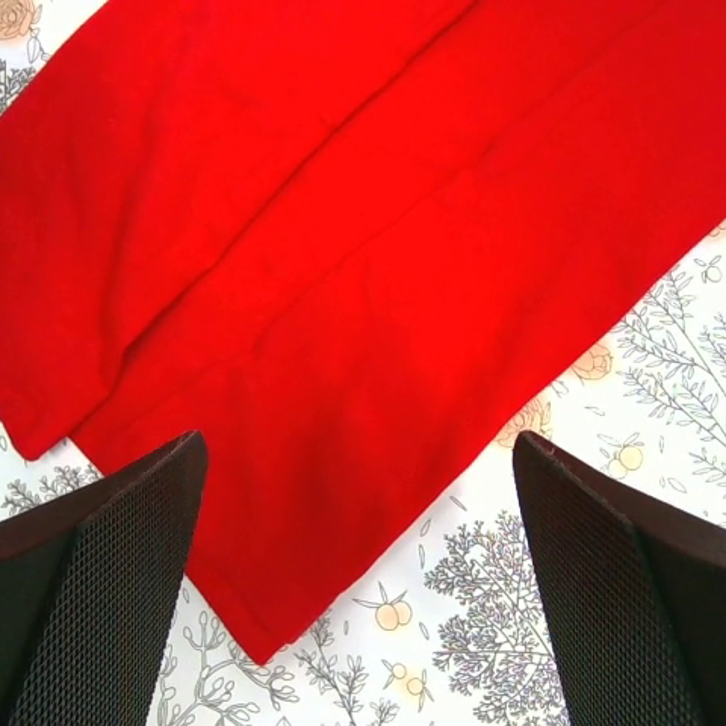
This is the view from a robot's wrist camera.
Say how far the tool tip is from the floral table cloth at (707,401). 6.9 inches
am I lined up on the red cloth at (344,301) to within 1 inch nope
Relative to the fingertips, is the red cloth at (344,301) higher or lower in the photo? higher
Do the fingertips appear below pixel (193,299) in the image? yep
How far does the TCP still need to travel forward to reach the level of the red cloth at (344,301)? 4.0 inches
